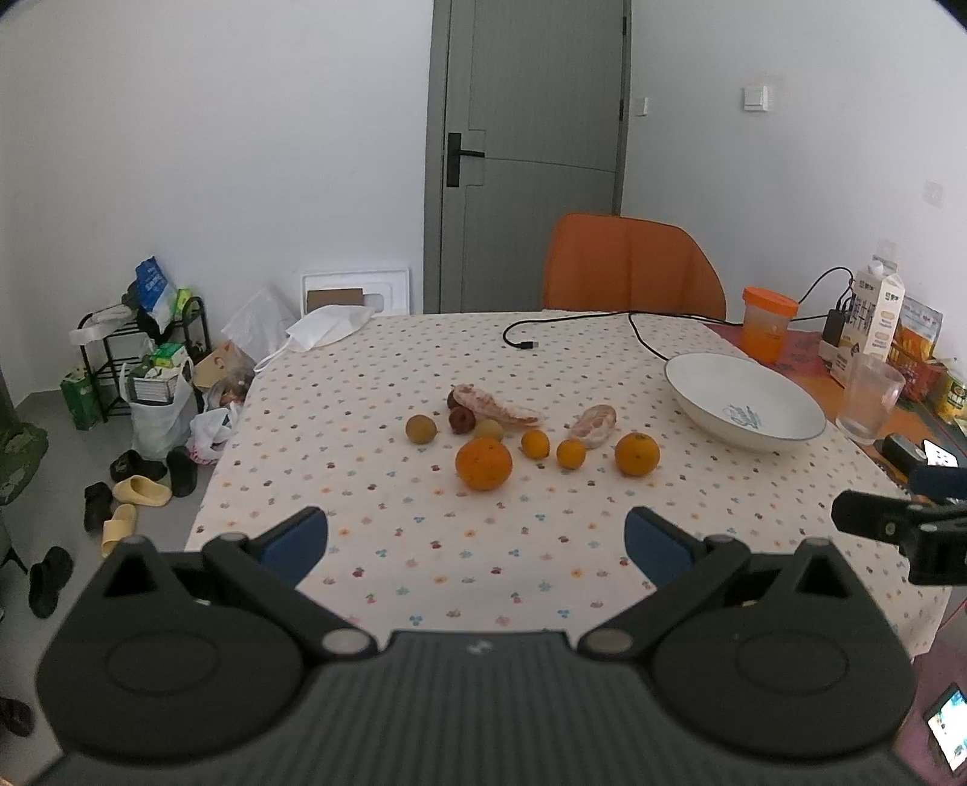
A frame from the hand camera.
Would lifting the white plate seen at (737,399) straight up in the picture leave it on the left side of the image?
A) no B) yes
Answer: A
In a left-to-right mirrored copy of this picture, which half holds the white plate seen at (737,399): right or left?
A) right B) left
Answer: B
